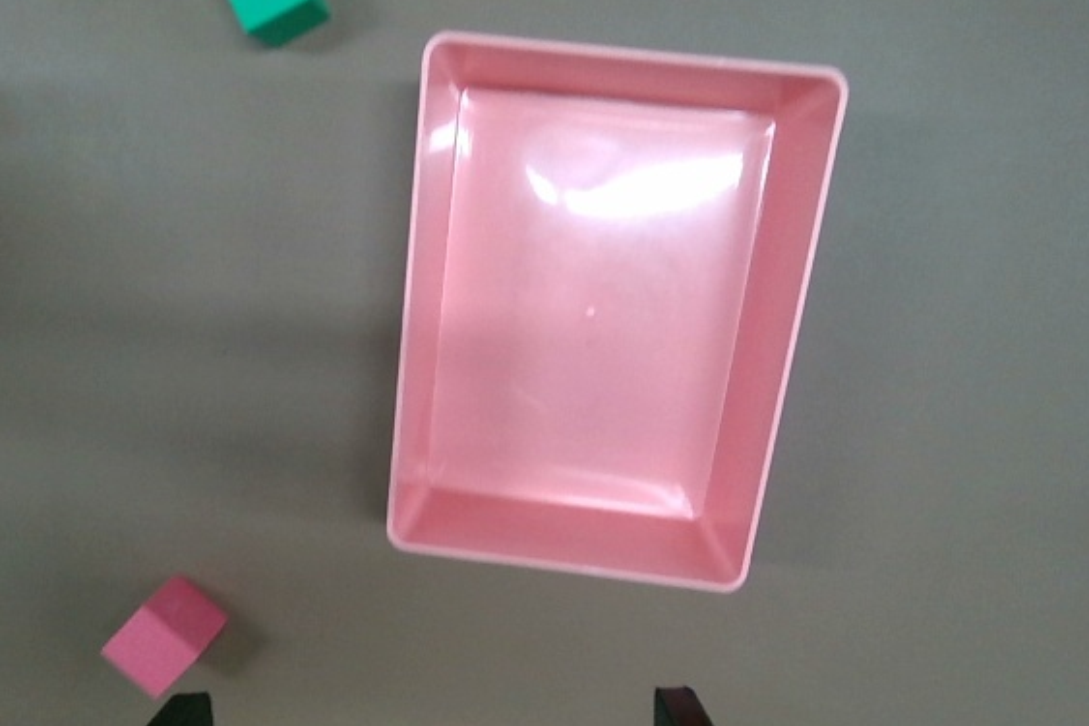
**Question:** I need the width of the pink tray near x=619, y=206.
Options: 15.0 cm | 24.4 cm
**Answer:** 24.4 cm

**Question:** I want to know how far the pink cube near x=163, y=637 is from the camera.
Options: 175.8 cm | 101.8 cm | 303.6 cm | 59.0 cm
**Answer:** 59.0 cm

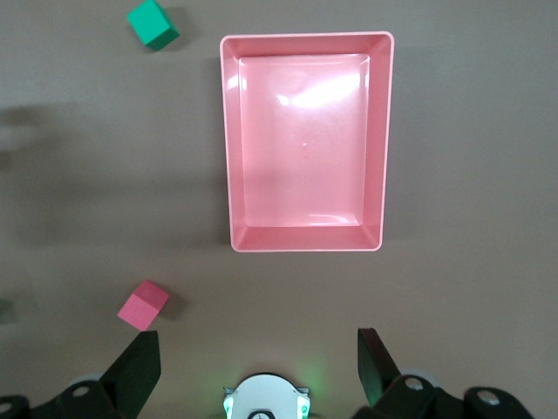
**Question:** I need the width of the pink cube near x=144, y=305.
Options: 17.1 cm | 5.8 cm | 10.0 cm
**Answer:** 5.8 cm

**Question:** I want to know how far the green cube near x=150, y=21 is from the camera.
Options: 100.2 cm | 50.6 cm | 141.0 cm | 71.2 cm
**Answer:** 50.6 cm

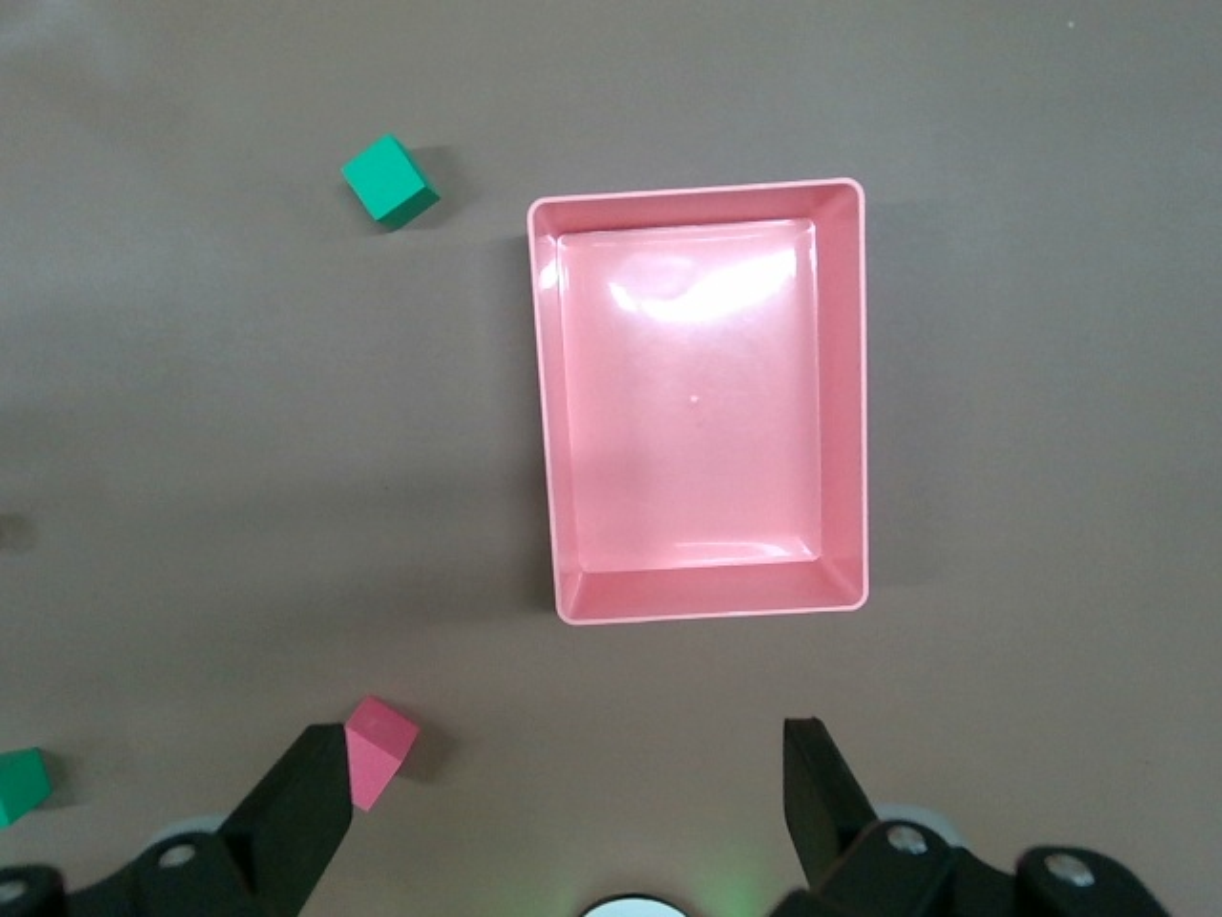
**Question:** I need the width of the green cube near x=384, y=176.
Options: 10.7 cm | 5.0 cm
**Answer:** 5.0 cm

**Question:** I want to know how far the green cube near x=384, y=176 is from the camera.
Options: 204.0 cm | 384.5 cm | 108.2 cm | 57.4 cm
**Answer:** 57.4 cm

